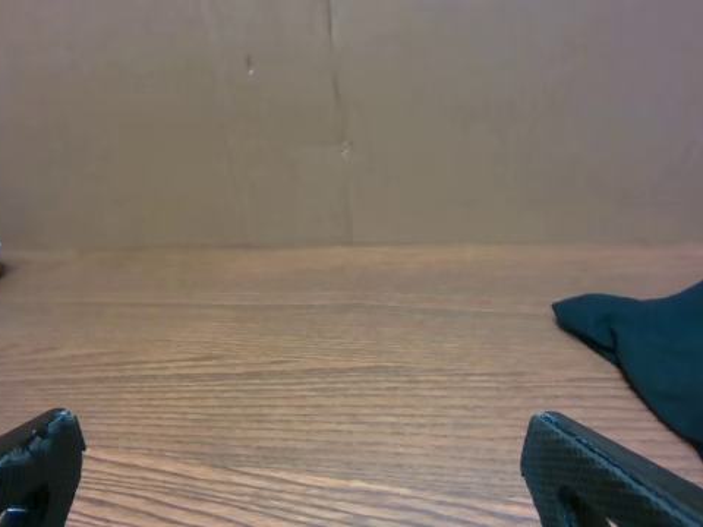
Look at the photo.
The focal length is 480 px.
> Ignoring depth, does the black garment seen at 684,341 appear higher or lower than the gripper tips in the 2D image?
higher
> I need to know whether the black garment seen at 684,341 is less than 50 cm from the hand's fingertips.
yes
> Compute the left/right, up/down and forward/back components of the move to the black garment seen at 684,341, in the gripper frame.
28.4 cm right / 12.9 cm down / 22.4 cm forward
